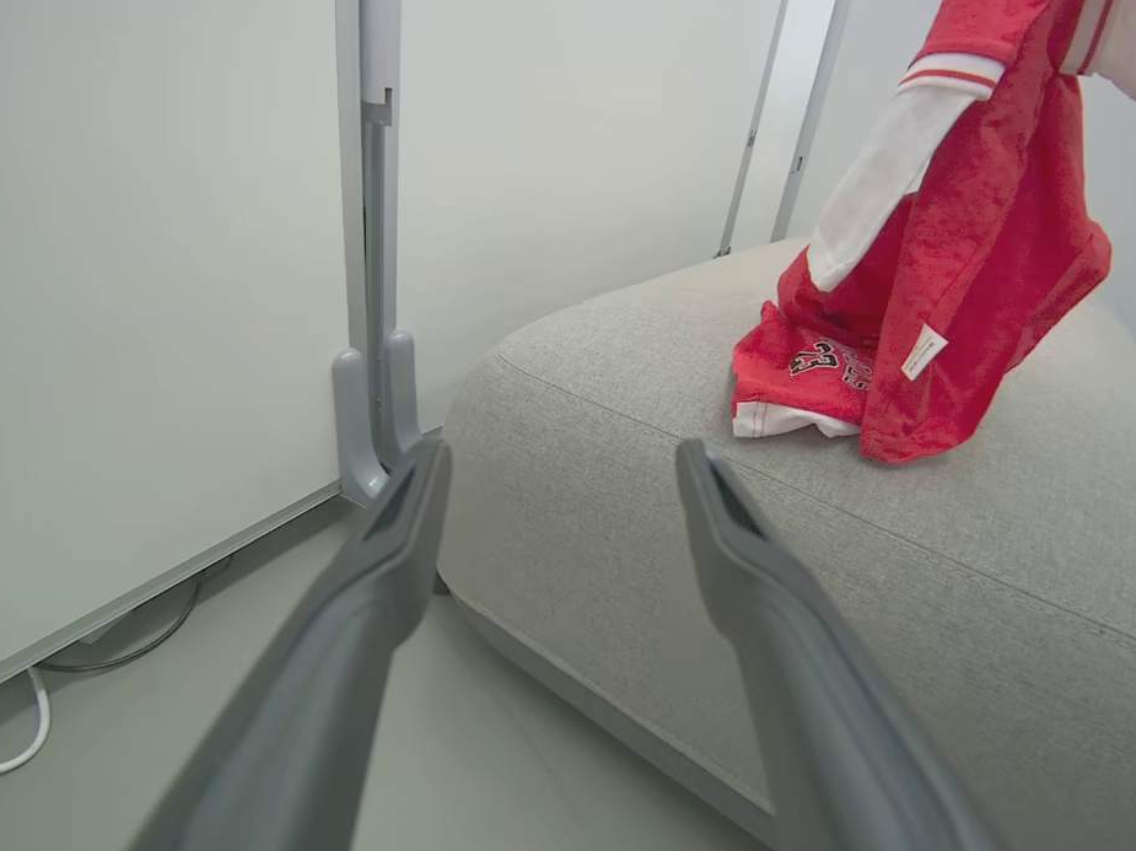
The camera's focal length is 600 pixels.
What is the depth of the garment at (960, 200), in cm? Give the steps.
Actual span ~ 13.8 cm
Opposite edges: (866, 142), (1094, 284)
Apparent span = sqrt((1094 - 866)**2 + (284 - 142)**2) = 269 px
Depth = focal length * actual span / apparent span = 600 * 13.8 / 269 = 30.8 cm
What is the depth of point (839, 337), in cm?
39.9
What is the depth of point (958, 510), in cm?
32.6
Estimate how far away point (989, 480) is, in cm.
34.2
